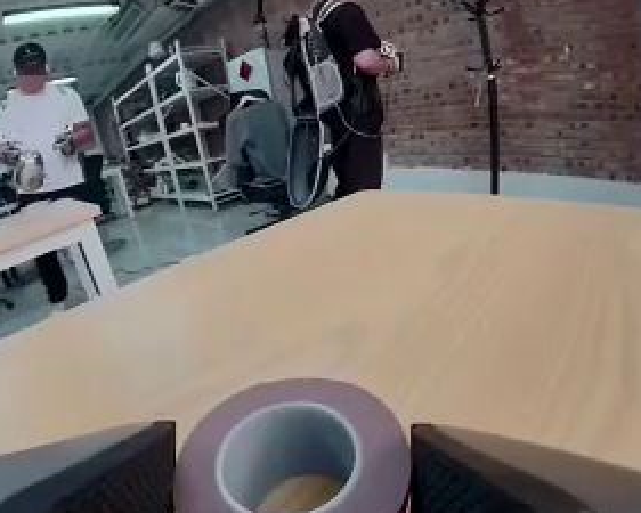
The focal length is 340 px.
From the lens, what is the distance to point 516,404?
5.66 inches

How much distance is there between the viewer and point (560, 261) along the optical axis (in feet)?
0.845

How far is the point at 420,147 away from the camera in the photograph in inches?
104.59

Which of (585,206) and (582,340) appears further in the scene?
(585,206)

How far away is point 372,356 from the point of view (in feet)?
0.638

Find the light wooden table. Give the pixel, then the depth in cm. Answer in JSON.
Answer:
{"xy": [603, 322], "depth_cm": 17.9}

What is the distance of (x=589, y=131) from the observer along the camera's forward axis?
1811 mm

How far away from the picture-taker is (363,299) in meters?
0.256

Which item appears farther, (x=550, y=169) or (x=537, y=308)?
(x=550, y=169)

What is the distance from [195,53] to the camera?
3462 mm

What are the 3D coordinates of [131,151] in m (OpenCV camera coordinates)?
(-3.049, -1.727, 4.996)

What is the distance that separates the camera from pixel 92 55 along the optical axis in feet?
14.519

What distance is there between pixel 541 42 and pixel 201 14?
3862mm

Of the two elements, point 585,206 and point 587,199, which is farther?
point 587,199

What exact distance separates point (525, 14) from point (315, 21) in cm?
144.2

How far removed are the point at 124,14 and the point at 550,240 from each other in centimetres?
532.8

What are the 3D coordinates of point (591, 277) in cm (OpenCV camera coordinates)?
(20.5, 1.5, 22.7)

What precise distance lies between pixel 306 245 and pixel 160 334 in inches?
7.36
